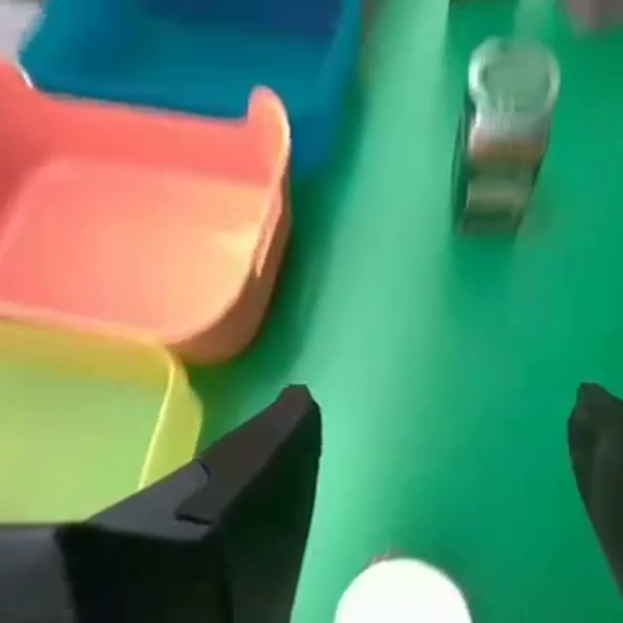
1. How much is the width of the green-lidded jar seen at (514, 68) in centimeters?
4.5 centimeters
